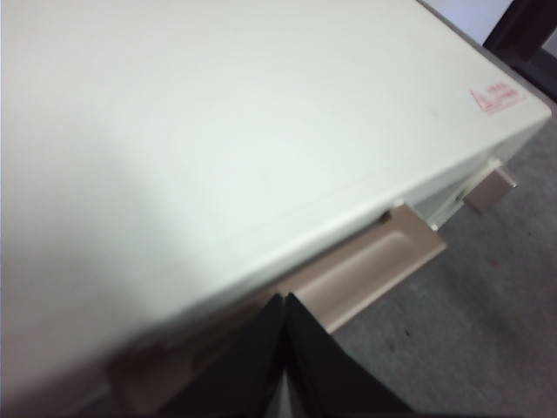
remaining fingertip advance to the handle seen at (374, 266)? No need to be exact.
Still 3 centimeters.
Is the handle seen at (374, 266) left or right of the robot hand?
Right, that's it.
